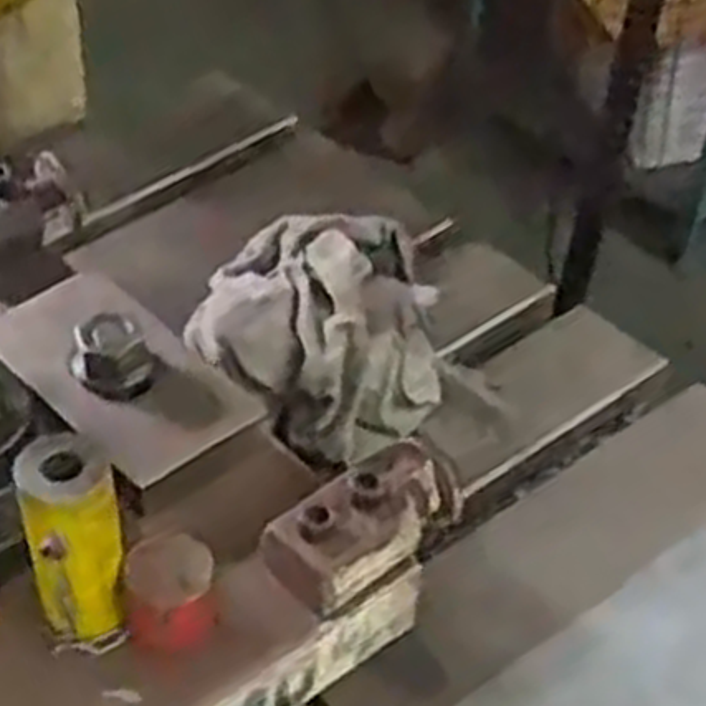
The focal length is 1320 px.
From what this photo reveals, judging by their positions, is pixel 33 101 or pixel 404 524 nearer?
pixel 404 524

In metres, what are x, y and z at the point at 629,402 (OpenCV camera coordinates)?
(0.191, 0.037, 0.961)

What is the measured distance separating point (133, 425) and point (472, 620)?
0.247 m

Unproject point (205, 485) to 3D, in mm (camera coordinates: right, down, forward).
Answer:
(-70, 63, 629)

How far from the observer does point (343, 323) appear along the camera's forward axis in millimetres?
847

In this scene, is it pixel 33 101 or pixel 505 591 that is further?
pixel 33 101

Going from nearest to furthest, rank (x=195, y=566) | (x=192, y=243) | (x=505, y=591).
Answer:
(x=195, y=566) → (x=505, y=591) → (x=192, y=243)

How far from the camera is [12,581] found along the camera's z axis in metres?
0.582

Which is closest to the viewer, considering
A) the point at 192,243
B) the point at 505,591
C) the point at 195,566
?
the point at 195,566

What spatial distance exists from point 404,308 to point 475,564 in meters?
0.182

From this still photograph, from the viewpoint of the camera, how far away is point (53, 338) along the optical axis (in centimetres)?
69.1

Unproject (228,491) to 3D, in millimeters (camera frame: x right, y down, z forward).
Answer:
(-60, 67, 634)

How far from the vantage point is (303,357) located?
2.754 ft

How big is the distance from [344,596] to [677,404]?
0.426 meters

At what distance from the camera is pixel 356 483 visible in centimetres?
59.9

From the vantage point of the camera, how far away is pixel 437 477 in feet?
2.041

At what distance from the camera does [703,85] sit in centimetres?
260.9

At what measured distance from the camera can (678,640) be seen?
2.475 feet

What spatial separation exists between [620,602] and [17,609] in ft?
1.196

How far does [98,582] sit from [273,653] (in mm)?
90

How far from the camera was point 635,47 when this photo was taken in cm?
169.0

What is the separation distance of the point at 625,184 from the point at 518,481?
1.931 metres
